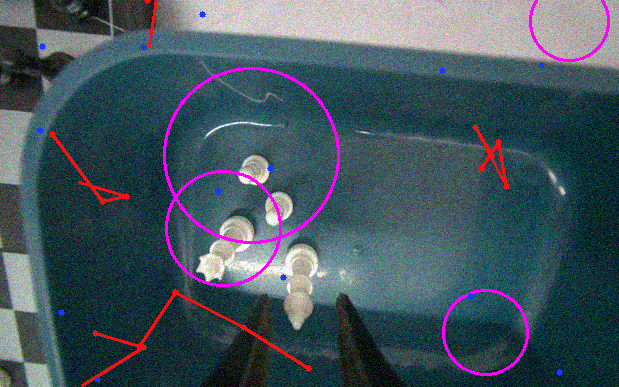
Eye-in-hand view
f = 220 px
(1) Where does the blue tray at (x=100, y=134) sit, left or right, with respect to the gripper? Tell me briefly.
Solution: Hmm, left.
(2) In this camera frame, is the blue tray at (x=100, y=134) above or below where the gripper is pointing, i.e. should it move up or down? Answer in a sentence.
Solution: Shift up, then it points at the blue tray at (x=100, y=134).
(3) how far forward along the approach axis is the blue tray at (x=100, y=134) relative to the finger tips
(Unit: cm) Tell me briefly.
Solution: 1.4 cm or so.
